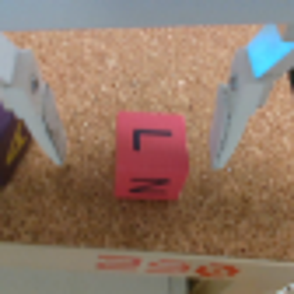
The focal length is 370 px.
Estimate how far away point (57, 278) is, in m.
0.278
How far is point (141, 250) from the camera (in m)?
0.188
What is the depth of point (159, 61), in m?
0.259
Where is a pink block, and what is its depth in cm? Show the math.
Location: (152, 159)
Endpoints: (152, 113), (152, 197)
Size in the image = 197 - 113 = 84 px
Physical size ≈ 4.4 cm
Depth = focal length * physical size / size in the image = 370 * 4.4 / 84 = 19.4 cm
